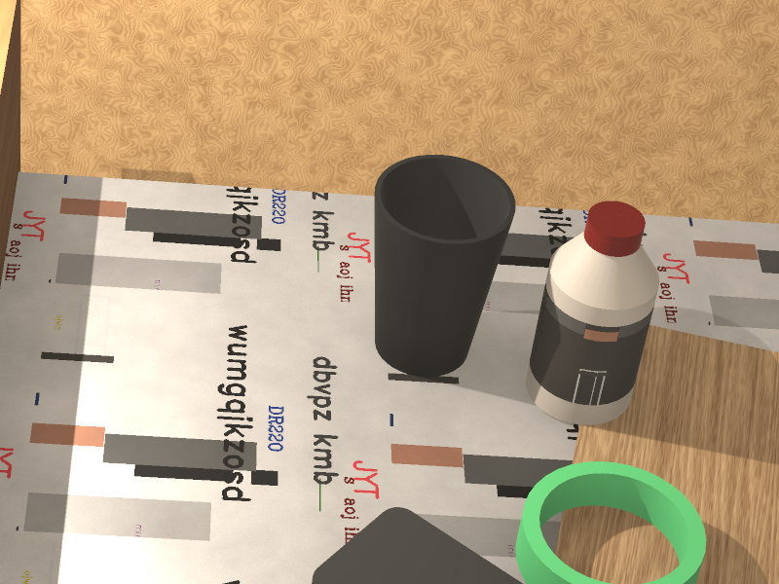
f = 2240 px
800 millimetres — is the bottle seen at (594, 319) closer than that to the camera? no
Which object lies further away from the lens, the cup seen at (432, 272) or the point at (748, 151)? the point at (748, 151)
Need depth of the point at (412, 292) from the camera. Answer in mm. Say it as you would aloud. one thousand one hundred eighty-four millimetres
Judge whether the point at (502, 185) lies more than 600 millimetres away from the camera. yes
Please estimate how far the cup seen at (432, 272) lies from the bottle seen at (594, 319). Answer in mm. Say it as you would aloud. eighty-eight millimetres
